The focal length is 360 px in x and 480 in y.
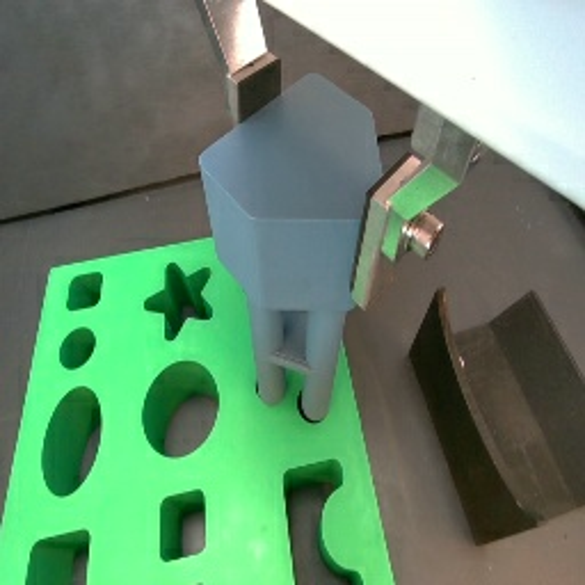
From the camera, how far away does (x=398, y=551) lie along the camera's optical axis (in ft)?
0.827

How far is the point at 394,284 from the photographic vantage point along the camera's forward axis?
0.347m

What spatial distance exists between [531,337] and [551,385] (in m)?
0.032

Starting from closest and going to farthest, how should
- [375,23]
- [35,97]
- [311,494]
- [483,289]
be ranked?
[375,23] → [311,494] → [483,289] → [35,97]

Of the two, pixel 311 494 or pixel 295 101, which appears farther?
pixel 311 494

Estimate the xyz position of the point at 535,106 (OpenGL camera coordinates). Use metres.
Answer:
(0.043, 0.024, -0.060)

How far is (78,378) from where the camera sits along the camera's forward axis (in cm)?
25.8

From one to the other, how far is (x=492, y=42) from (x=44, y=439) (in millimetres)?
288

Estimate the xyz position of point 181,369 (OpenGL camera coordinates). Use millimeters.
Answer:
(-78, -42, -269)

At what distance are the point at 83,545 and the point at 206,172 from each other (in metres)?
0.219

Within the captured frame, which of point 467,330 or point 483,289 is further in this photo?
point 483,289

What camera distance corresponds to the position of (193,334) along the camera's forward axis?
0.271 m

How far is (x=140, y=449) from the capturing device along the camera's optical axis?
0.774ft

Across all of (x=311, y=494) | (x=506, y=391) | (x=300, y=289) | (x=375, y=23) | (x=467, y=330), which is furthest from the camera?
(x=467, y=330)

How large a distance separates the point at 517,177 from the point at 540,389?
0.211 metres

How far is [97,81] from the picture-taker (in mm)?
373

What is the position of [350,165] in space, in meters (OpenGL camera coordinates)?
(0.025, 0.038, -0.140)

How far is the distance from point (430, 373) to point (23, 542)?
0.944 feet

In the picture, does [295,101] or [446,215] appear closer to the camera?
[295,101]

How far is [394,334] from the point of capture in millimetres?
324

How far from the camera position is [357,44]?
0.264ft

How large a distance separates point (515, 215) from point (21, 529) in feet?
1.550

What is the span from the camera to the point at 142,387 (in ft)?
0.834
